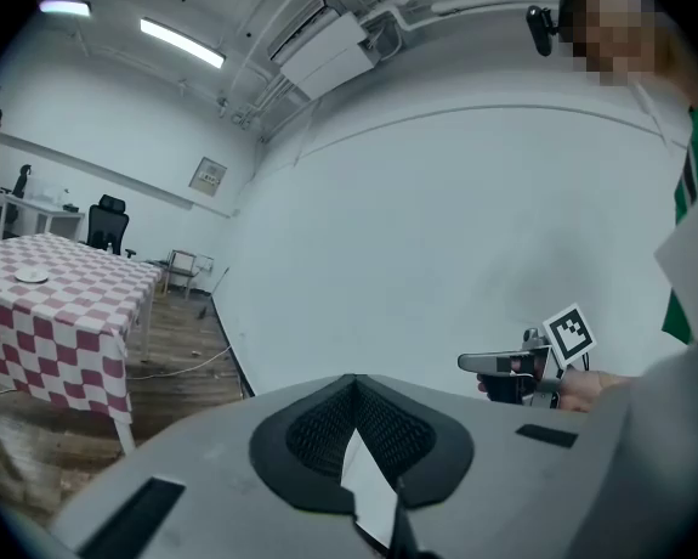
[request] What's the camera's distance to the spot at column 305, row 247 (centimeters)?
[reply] It's about 118.0 centimeters away.
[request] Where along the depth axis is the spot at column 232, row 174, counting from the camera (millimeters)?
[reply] Approximately 2643 millimeters.
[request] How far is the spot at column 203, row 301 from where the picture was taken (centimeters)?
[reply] Approximately 250.0 centimeters.
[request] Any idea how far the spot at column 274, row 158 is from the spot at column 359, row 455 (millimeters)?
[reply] Looks like 3266 millimeters.
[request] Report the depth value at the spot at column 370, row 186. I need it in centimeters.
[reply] The camera is 93.2 centimeters from the spot at column 370, row 186.
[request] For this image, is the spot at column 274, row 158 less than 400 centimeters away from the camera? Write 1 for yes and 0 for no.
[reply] 1
